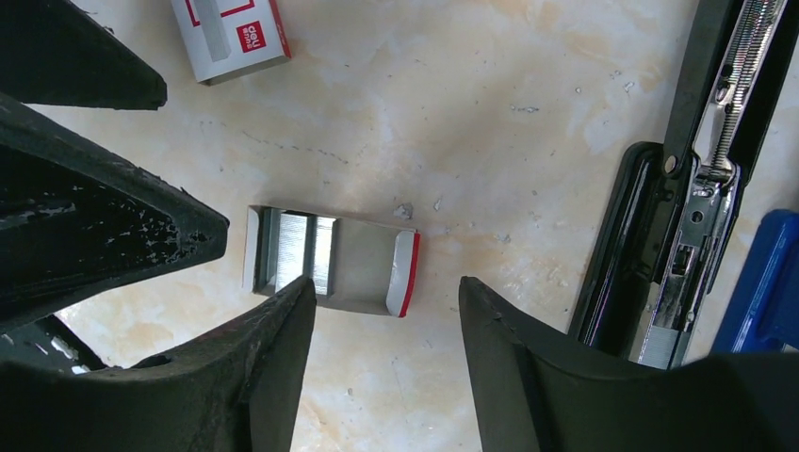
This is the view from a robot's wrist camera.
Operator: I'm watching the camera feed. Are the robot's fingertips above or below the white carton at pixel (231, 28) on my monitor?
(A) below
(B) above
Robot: (A) below
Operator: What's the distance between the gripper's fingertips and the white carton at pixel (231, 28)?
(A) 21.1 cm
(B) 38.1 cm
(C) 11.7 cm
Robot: (C) 11.7 cm
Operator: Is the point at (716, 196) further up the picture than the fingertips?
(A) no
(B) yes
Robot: (B) yes
